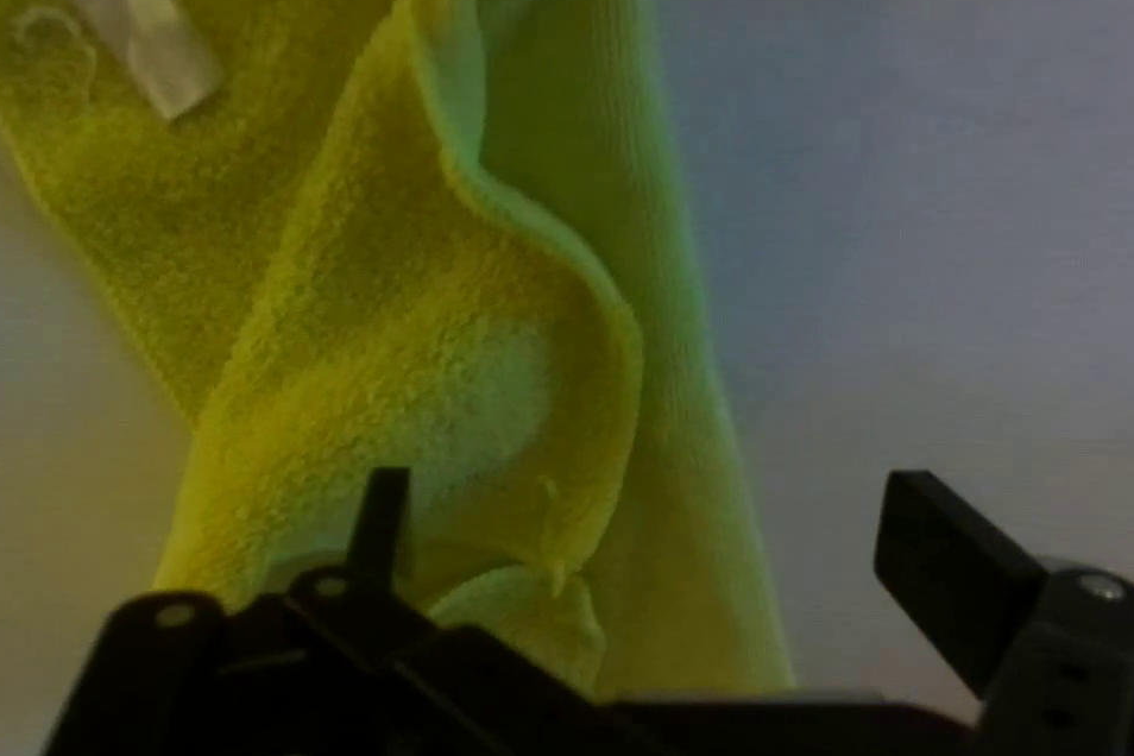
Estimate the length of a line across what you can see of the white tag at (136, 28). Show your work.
Actual size ≈ 1.8 cm
Opposite edges: (108, 47), (177, 2)
Size in the image = √((177 − 108)² + (47 − 2)²) = 82 px
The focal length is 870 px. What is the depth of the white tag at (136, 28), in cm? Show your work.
Depth = focal length × actual size ÷ size in the image = 870 × 1.8 ÷ 82 = 19.1 cm
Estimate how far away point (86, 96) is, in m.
0.20
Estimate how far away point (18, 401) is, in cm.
23.2
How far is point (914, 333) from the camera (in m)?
0.24
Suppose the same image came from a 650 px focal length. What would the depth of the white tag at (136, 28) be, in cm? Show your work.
Depth = focal length × actual size ÷ size in the image = 650 × 1.8 ÷ 82 = 14.3 cm
